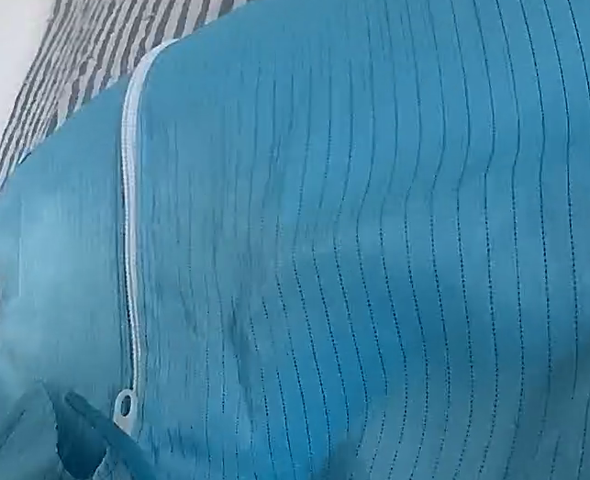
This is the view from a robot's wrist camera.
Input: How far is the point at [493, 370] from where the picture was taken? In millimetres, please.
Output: It's 103 millimetres away.
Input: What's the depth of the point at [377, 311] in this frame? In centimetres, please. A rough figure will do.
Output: I'd estimate 12 centimetres.
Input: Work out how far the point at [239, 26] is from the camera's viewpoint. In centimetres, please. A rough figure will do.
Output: Estimated at 16 centimetres.
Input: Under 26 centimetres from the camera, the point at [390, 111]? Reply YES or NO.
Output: YES
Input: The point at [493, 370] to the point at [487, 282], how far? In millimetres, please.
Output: 17 millimetres or so.
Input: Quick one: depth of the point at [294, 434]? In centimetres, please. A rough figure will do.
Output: Roughly 13 centimetres from the viewpoint.
